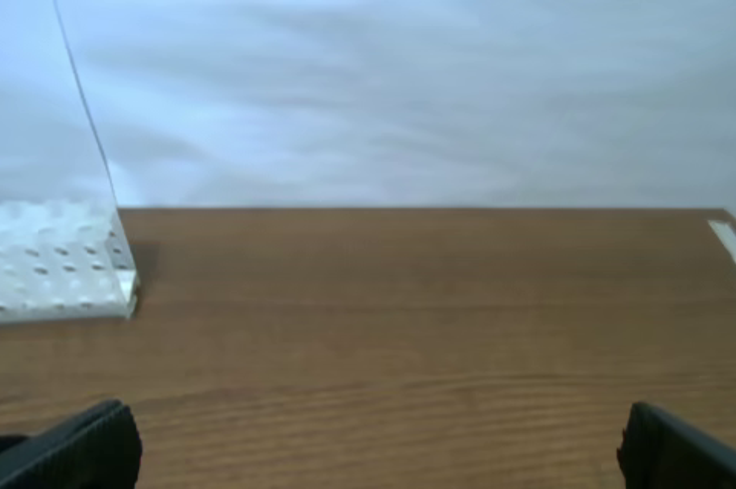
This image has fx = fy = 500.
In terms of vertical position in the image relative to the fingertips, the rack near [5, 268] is further up.
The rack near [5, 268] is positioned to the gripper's left.
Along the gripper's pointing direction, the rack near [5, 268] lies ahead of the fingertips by 0.276 m.
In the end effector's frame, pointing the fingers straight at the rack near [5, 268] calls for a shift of 0.304 m left and 0.107 m down.
